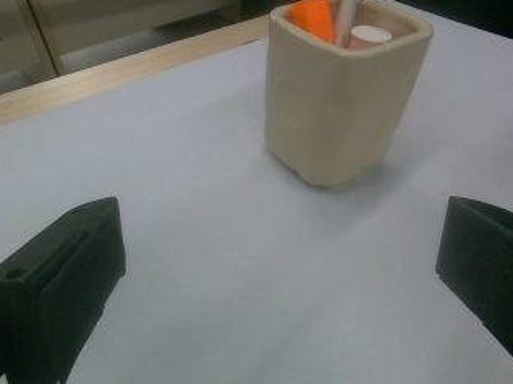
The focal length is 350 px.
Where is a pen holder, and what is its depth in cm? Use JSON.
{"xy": [342, 85], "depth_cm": 19.4}
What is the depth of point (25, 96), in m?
0.389
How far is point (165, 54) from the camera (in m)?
0.465
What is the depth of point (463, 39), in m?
0.461
